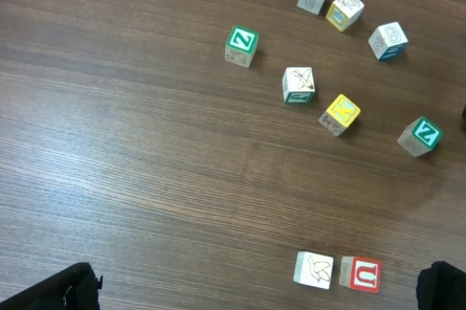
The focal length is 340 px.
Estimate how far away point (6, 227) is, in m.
0.327
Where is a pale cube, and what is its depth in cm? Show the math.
Position in the image: (312, 274)
Edges: (296, 266), (331, 273)
Size in pixels = √((331 - 296)² + (273 - 266)²) = 36 px
Real size ≈ 3.4 cm
Distance from the camera = focal length · real size / size in pixels = 340 · 3.4 / 36 = 32.1 cm
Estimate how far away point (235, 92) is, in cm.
39.7
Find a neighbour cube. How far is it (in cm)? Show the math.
Position in the image: (243, 40)
Edges: (235, 63), (247, 29)
Size in pixels = √((247 - 235)² + (63 - 29)²) = 36 px
Real size ≈ 4.1 cm
Distance from the camera = focal length · real size / size in pixels = 340 · 4.1 / 36 = 38.7 cm
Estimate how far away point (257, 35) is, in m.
0.387
